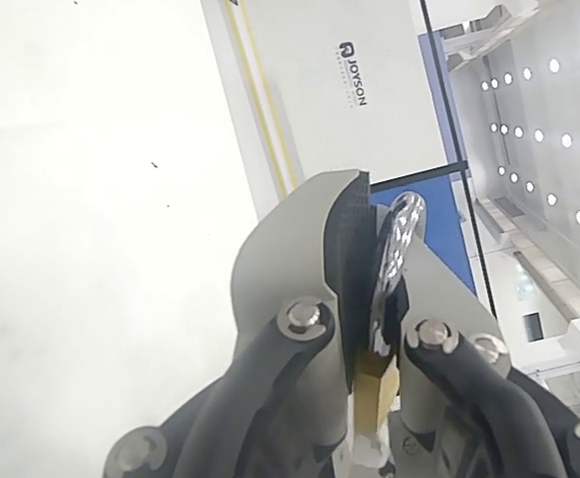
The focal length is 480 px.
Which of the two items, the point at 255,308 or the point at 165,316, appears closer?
the point at 255,308

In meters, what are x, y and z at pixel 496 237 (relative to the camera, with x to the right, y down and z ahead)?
(3.015, -0.011, 6.625)

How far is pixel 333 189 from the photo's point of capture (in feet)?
0.39

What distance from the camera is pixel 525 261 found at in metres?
6.40

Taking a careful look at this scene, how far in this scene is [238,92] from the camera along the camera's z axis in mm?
2859

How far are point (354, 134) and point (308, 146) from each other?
1.002 ft

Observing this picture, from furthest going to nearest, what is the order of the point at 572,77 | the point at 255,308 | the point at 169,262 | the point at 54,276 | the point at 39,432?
1. the point at 572,77
2. the point at 169,262
3. the point at 54,276
4. the point at 39,432
5. the point at 255,308

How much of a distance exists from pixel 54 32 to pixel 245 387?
34.1 cm

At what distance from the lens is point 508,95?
249.02 inches

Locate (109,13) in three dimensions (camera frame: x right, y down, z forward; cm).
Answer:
(-14.7, -18.4, 41.1)

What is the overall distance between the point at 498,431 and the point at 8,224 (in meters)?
0.28

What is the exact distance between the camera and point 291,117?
3.00m

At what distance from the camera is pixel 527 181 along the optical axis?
6.55 m

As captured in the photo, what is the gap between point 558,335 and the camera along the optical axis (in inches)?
232.71

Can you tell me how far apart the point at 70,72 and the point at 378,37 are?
265.8 centimetres

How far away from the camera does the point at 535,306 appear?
620.7 centimetres

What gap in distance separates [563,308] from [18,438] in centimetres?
684.4

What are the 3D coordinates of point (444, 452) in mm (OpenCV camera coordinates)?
(29, 41, 88)

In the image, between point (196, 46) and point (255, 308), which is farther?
point (196, 46)

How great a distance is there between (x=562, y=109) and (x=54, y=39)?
6524 millimetres

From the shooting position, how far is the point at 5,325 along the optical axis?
26.4 cm

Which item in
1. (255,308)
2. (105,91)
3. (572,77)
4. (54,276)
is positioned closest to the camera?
(255,308)

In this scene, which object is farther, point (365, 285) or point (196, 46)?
point (196, 46)
